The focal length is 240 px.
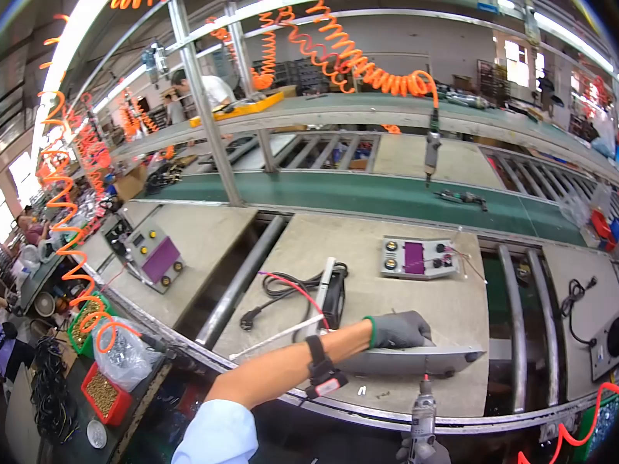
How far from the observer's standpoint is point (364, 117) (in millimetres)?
633

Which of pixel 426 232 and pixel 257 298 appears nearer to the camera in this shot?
pixel 257 298

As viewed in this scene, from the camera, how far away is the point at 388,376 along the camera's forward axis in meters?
0.439

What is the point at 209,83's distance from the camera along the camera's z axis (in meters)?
1.663

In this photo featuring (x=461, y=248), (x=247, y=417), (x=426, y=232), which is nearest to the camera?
(x=247, y=417)

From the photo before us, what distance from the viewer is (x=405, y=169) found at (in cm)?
110.4

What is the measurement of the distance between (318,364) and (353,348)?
6.1 cm

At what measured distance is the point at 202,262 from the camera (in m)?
0.808

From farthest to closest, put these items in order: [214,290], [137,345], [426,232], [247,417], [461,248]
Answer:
[214,290]
[426,232]
[461,248]
[137,345]
[247,417]

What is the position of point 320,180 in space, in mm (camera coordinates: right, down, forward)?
(56, -256, 1162)

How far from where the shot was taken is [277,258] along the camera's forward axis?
766 mm

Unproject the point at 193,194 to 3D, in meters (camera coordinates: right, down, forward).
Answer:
(-0.676, -0.224, 1.264)

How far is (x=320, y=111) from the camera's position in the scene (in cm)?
66.5

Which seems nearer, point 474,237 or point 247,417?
point 247,417

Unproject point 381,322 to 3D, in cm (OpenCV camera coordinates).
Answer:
(11.4, 14.1, 34.4)

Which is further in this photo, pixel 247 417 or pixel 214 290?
pixel 214 290

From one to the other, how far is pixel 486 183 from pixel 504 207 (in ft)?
0.809

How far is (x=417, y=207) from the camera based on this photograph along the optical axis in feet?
2.915

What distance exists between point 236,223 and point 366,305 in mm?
634

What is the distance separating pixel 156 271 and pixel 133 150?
1.036 metres

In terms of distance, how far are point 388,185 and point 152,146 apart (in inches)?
49.50

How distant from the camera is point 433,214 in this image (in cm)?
84.2

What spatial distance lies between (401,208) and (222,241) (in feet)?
2.369
